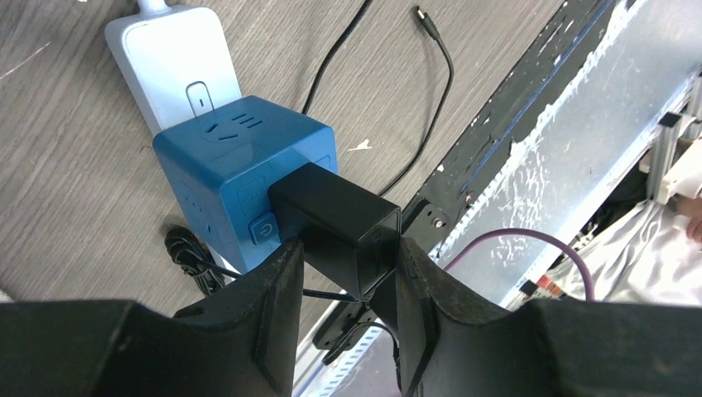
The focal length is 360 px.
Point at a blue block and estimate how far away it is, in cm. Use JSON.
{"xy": [228, 153], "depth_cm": 13.8}
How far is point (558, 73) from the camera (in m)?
0.394
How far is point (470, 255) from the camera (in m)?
0.511
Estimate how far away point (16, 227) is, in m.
0.177
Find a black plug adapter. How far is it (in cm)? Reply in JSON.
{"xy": [344, 221], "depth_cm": 12.4}
